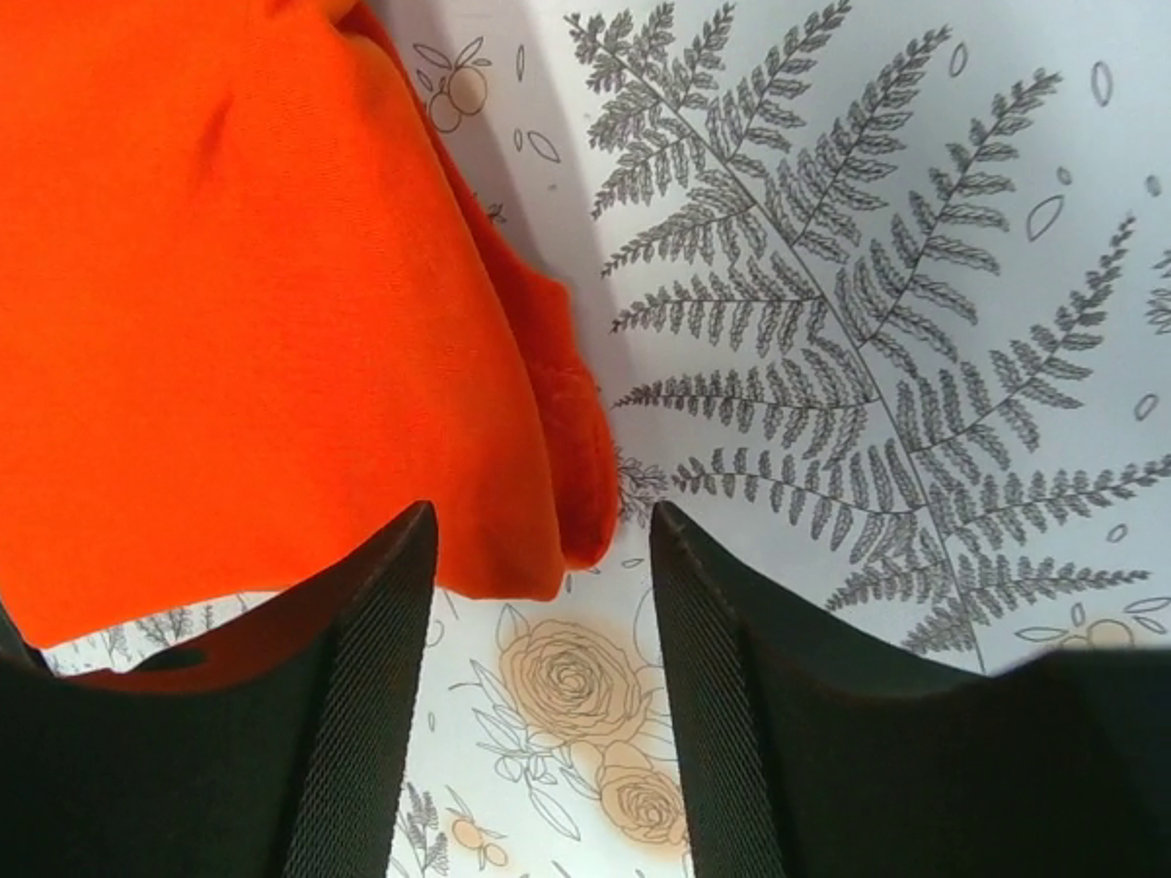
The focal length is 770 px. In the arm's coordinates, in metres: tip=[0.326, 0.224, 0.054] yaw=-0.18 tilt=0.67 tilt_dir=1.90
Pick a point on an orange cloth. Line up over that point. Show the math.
Orange cloth: at (232, 324)
Spot straight below the gripper: (594, 463)
Error right in the picture ≈ -0.085 m
Error up in the picture ≈ 0.031 m
Picture right, in the arm's axes = (cos(yaw), sin(yaw)) = (cos(-0.18), sin(-0.18)) = (0.984, -0.179)
Picture up, in the arm's axes = (-sin(yaw), cos(yaw)) = (0.179, 0.984)
Move = error right × picture right + error up × picture up = -0.085 × (0.984, -0.179) + 0.031 × (0.179, 0.984) = (-0.078, 0.046) m
Goal = tip + move = (0.326, 0.224) + (-0.078, 0.046) = (0.248, 0.270) m
Distance to move = √((-0.078)² + 0.046²) = 0.091 m
Lined up already (within 0.02 m)? 0.091 ≥ 0.02, so no
